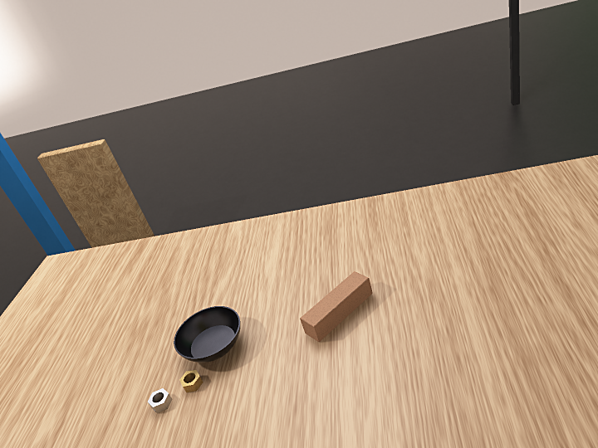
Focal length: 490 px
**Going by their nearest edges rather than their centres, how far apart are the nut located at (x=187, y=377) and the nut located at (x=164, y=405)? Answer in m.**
0.020 meters

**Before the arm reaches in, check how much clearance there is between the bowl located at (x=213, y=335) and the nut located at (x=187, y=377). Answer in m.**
0.010 meters

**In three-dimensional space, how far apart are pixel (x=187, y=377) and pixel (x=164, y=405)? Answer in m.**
0.047 meters

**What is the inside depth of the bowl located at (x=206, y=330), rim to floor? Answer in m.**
0.025 meters

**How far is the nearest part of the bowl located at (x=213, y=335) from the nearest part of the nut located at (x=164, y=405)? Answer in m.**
0.047 meters

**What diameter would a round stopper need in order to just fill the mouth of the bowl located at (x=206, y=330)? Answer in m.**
0.097 meters

